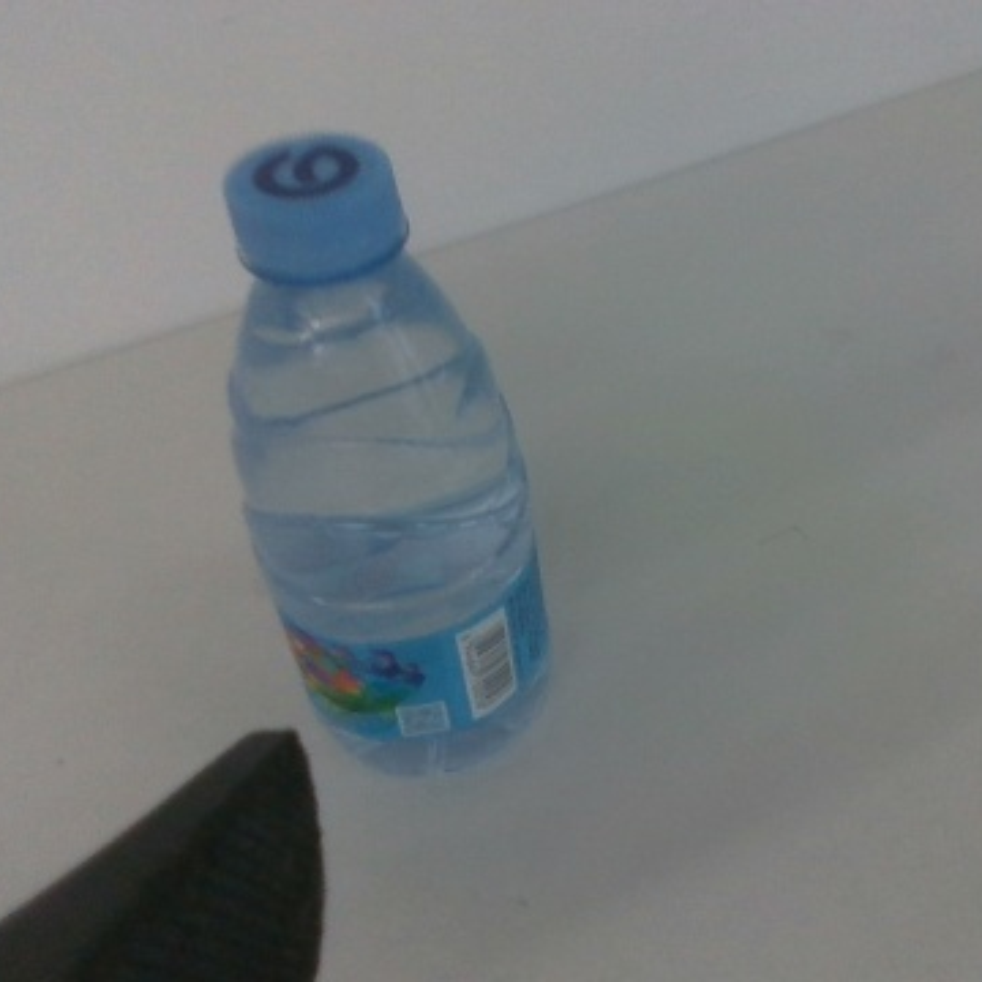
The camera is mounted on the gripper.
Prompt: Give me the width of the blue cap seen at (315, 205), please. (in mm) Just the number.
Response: 30

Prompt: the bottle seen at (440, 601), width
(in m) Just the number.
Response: 0.059

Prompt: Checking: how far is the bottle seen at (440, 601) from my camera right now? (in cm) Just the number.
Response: 27.5

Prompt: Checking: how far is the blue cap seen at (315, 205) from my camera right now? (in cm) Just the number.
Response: 22.4

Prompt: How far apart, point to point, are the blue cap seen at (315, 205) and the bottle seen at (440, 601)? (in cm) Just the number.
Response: 9.3

